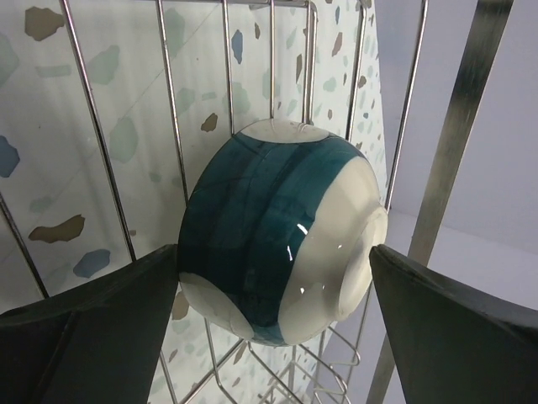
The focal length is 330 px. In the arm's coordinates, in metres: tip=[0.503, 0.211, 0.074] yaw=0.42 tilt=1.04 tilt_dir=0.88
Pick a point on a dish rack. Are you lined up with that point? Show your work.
Dish rack: pixel (279, 385)
Where the gripper would land, going straight down: (272, 246)
Error right in the image ≈ 0.114 m
Error up in the image ≈ -0.295 m
Image right, in the arm's axes = (cos(yaw), sin(yaw)) = (cos(0.42), sin(0.42)) = (0.913, 0.408)
Image up, in the arm's axes = (-sin(yaw), cos(yaw)) = (-0.408, 0.913)
Move = error right * image right + error up * image up = 0.114 * (0.913, 0.408) + (-0.295) * (-0.408, 0.913) = (0.224, -0.223) m
Goal = tip + move = (0.503, 0.211) + (0.224, -0.223) = (0.727, -0.012) m
Length of the move = sqrt(0.224^2 + (-0.223)^2) = 0.316 m
Lined up (within 0.02 m)? 0.316 >= 0.02, so no
